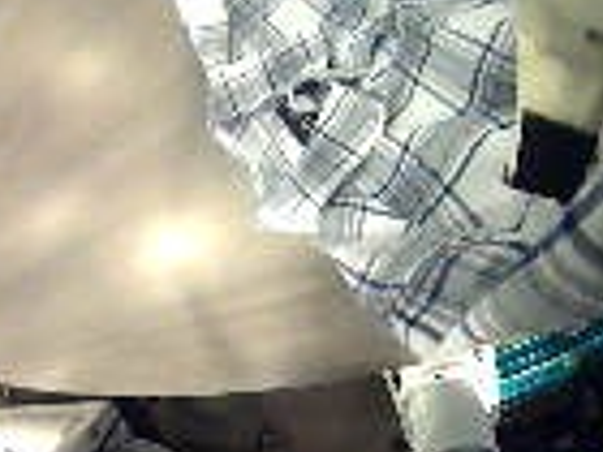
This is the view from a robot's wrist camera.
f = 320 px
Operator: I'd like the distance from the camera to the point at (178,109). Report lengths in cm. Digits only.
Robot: 26.2
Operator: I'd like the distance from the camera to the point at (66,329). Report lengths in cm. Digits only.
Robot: 34.8
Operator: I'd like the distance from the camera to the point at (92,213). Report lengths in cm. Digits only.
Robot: 29.6
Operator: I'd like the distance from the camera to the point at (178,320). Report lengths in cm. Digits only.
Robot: 31.6
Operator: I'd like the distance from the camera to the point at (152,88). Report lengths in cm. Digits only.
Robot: 25.9
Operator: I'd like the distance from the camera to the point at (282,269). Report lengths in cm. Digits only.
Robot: 28.9
